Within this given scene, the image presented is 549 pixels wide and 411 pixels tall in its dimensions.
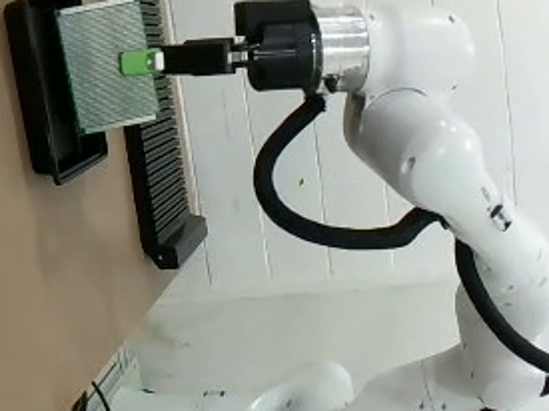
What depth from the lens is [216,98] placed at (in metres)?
2.12

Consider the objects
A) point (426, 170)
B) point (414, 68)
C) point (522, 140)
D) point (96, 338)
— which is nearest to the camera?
point (426, 170)

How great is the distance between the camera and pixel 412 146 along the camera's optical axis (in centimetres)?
63.8

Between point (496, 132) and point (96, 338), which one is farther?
point (496, 132)

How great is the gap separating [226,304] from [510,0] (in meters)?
1.25

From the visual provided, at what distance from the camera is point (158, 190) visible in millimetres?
982

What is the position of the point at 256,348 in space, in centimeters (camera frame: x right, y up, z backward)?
(-5.1, -44.1, -220.8)

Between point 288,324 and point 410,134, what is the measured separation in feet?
5.24

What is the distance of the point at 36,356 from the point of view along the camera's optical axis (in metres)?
0.64

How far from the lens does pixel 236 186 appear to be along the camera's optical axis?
216.6 cm

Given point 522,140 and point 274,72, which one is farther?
point 522,140

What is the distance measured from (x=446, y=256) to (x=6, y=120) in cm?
169.0

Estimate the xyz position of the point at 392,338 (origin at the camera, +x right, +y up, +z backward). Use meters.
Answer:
(0.361, -0.397, -2.145)

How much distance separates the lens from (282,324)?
7.179 feet

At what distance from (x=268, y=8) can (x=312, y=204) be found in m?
1.51

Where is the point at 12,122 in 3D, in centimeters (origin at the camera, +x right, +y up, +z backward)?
(-23.9, 7.8, -63.3)

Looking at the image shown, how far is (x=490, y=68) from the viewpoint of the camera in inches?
80.13

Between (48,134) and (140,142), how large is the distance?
0.29 meters

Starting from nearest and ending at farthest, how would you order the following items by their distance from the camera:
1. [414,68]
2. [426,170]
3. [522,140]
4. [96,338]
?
1. [426,170]
2. [414,68]
3. [96,338]
4. [522,140]

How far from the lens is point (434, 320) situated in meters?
2.12

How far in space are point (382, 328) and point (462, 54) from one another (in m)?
1.53

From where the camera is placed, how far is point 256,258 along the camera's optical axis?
7.214 feet

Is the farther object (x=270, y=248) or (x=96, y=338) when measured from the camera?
(x=270, y=248)
